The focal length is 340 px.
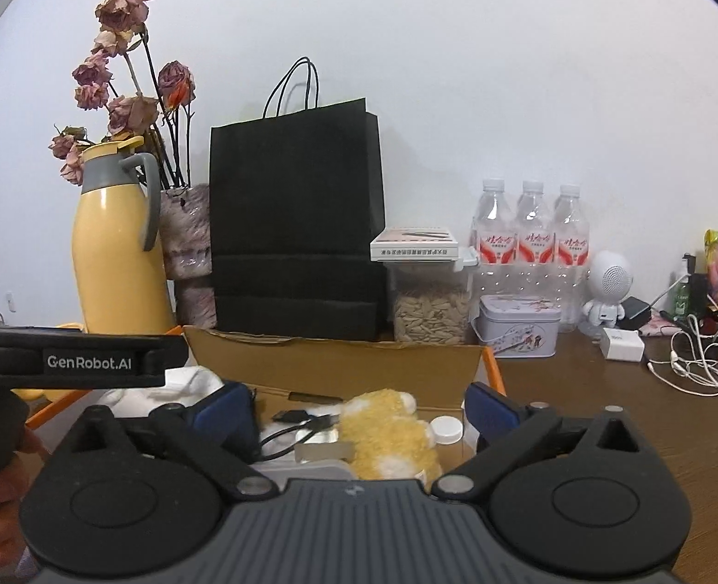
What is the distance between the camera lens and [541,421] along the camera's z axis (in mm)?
77

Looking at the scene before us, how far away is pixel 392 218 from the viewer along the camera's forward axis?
0.54m

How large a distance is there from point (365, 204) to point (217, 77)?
16.49 inches

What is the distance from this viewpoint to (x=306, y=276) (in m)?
0.47

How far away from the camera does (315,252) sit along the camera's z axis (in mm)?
455

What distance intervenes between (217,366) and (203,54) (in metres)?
0.59

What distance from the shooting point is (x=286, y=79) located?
485 millimetres

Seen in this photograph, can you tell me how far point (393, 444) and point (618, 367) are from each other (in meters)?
0.36

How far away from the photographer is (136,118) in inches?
14.68

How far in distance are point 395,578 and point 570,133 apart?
0.59m

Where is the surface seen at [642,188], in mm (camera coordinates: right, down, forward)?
(485, -181, 419)

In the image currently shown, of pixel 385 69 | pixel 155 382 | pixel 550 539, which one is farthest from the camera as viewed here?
pixel 385 69

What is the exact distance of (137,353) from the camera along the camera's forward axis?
0.12 m

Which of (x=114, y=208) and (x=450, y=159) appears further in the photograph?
(x=450, y=159)

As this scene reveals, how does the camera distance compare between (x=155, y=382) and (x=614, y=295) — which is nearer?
(x=155, y=382)

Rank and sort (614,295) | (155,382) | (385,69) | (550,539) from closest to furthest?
(550,539), (155,382), (614,295), (385,69)

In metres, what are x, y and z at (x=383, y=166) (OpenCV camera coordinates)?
(0.039, -0.197, 0.515)

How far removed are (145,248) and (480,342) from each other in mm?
449

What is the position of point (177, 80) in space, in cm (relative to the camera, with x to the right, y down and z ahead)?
(-24.3, -28.7, 35.2)

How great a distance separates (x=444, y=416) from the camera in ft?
0.95

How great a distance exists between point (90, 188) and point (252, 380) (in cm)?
33.9

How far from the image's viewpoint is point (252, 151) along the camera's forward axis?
446 millimetres

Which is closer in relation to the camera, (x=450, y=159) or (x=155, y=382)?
(x=155, y=382)
